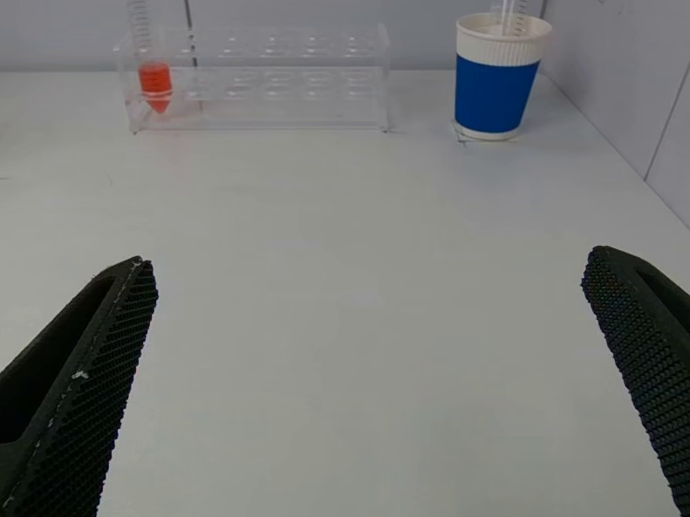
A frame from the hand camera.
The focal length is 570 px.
[request] Could you tell me how long the cup at (x=498, y=57) is in the real world?
(1) 88 millimetres (2) 55 millimetres (3) 141 millimetres
[reply] 1
[request] the depth at the cup at (x=498, y=57)?
(1) 67 millimetres (2) 239 millimetres (3) 449 millimetres (4) 127 millimetres
[reply] 3
[request] Not the length, the width: how wide is the cup at (x=498, y=57)?
(1) 63 millimetres (2) 122 millimetres (3) 32 millimetres (4) 237 millimetres
[reply] 1
